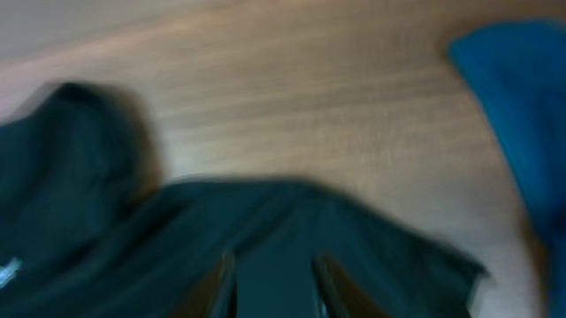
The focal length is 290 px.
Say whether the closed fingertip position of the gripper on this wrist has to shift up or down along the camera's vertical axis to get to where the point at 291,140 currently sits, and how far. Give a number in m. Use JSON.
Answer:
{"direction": "up", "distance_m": 0.048}

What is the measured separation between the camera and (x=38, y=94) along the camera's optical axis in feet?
0.828

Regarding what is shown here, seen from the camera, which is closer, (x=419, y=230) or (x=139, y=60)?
(x=419, y=230)

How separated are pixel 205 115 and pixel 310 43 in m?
0.105

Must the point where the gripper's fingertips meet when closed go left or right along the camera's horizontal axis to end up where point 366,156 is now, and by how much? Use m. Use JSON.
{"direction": "right", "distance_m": 0.066}

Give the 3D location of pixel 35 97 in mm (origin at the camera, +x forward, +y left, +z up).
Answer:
(252, 217, 54)

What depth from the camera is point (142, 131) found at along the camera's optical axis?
0.785 ft

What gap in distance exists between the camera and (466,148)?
21.4 centimetres

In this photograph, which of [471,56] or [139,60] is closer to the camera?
[471,56]

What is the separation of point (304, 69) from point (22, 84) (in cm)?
25.2

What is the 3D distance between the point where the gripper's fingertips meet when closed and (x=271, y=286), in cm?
13.6

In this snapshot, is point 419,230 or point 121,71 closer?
point 419,230

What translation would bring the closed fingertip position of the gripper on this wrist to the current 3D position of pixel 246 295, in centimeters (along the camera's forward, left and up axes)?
(12.1, 2.5, -6.9)

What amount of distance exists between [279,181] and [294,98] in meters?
0.068

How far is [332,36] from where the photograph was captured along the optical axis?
0.235 meters

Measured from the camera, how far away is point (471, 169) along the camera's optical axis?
0.212 m

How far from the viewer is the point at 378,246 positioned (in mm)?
213

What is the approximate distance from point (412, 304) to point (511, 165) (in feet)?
0.408

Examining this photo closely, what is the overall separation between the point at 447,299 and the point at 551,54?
0.625 ft

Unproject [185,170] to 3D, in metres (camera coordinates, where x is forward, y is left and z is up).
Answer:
(0.231, 0.076, -0.010)

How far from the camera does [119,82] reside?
24.7 centimetres

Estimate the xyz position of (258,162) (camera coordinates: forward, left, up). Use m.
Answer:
(0.227, 0.017, -0.003)

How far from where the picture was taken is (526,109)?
203 millimetres

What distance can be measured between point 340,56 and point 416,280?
18.0cm

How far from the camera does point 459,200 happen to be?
21.0 cm
